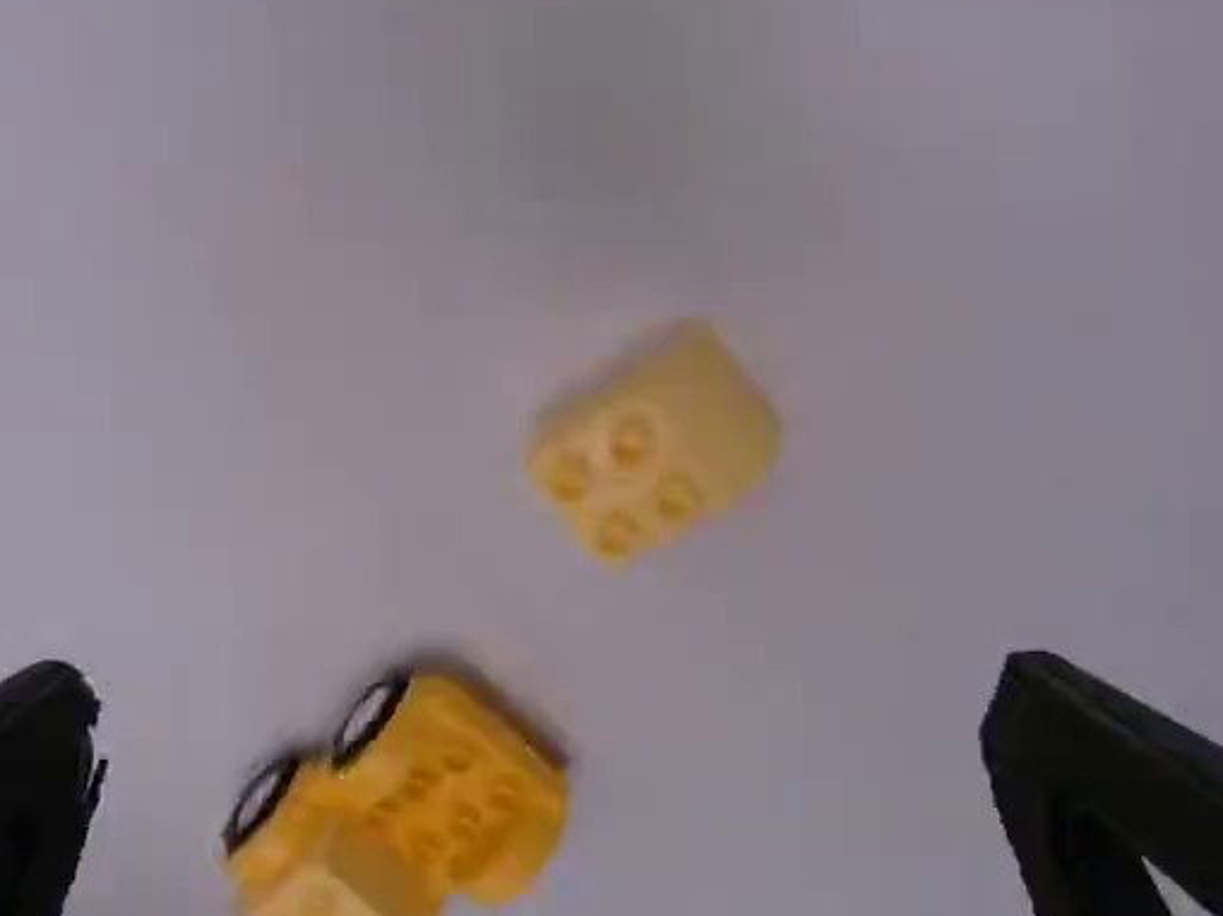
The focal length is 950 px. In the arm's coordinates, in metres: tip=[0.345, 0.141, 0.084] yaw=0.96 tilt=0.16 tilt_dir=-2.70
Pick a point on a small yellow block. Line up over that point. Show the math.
Small yellow block: at (649, 450)
Where the gripper would land: (624, 325)
Error right in the image ≈ 0.007 m
Error up in the image ≈ -0.021 m
Image right, in the arm's axes = (cos(yaw), sin(yaw)) = (cos(0.96), sin(0.96)) = (0.574, 0.819)
Image up, in the arm's axes = (-sin(yaw), cos(yaw)) = (-0.819, 0.574)
Move = error right × image right + error up × image up = 0.007 × (0.574, 0.819) + (-0.021) × (-0.819, 0.574) = (0.021, -0.006) m
Goal = tip + move = (0.345, 0.141) + (0.021, -0.006) = (0.366, 0.135) m
Length of the move = √(0.021² + (-0.006)²) = 0.022 m
Lined up before moving (within 0.02 m)? 0.022 ≥ 0.02, so no
